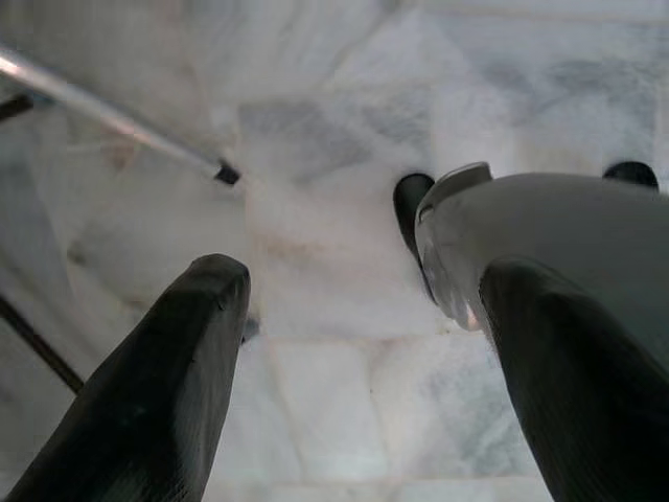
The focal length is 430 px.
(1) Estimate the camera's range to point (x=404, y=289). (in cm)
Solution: About 61.5 cm.
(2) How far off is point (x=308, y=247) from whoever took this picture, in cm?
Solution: I'd say 61.8 cm.
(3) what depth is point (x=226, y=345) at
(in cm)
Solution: Point (x=226, y=345) sits about 8.2 cm away.
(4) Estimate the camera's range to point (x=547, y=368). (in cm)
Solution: Looks like 7.3 cm.
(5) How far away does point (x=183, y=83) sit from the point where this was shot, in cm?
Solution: 58.8 cm from the camera.
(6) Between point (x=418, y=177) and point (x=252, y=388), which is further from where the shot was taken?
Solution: Point (x=252, y=388), by depth.
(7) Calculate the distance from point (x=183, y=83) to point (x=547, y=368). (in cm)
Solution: approx 63.1 cm
